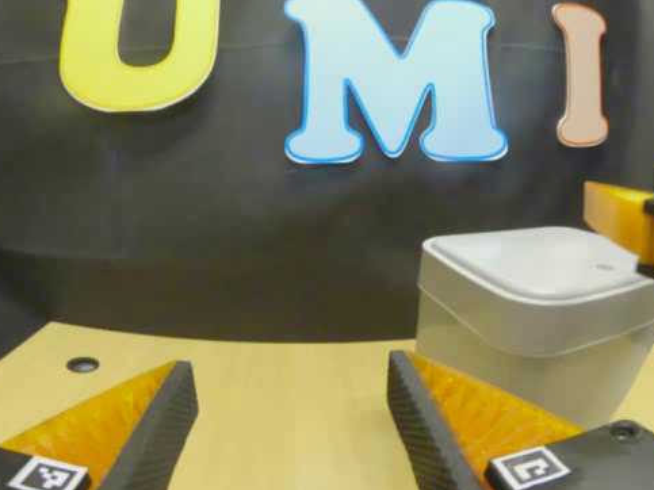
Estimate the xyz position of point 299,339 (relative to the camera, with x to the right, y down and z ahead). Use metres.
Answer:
(-0.048, 0.206, 0.811)

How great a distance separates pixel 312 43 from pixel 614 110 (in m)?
0.68

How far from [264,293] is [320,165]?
0.909 feet

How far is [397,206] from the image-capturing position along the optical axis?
75.6 centimetres

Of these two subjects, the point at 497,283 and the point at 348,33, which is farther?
the point at 348,33

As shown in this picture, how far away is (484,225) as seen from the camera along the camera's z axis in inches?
30.76

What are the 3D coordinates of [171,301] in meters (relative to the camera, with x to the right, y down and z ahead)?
(-0.283, 0.126, 0.763)

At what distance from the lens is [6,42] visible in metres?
0.59

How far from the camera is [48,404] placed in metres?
0.51

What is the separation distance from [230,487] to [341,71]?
71.3cm

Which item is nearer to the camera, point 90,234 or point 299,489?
point 299,489

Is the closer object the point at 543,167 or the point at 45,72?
the point at 45,72

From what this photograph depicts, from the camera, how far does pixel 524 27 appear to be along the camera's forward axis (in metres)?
0.69

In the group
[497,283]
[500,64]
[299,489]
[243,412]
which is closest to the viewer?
[497,283]

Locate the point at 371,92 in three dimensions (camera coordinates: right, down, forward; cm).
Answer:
(8.0, -28.7, 68.3)

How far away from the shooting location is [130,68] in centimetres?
63.8

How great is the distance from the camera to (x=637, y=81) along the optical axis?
0.75 metres

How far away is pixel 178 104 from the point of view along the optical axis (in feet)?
2.20

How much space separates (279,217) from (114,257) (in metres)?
0.32

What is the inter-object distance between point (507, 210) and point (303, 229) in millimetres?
388

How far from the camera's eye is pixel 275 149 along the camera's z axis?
71.1 cm

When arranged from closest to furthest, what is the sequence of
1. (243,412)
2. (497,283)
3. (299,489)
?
(497,283), (299,489), (243,412)

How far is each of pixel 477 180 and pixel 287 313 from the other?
0.44m
